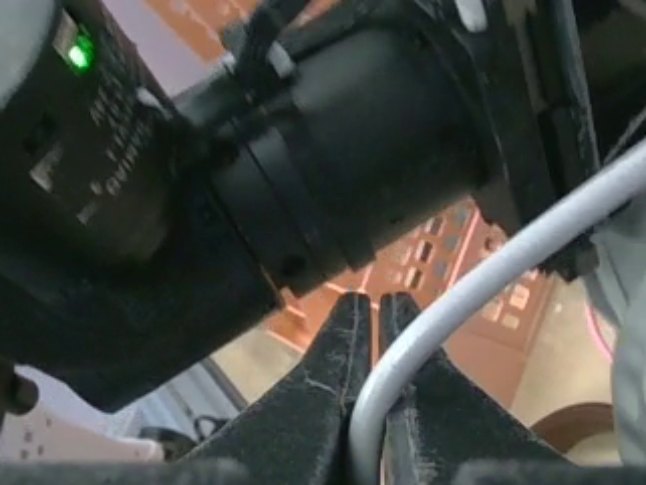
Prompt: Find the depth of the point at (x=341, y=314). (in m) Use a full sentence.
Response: The range from the camera to the point at (x=341, y=314) is 0.128 metres.

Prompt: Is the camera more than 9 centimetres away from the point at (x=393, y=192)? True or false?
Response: true

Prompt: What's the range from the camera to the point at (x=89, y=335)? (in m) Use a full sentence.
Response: The camera is separated from the point at (x=89, y=335) by 0.183 metres.

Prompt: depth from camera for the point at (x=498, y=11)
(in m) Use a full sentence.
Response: The point at (x=498, y=11) is at a depth of 0.163 metres.

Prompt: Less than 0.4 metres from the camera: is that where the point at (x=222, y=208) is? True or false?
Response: true

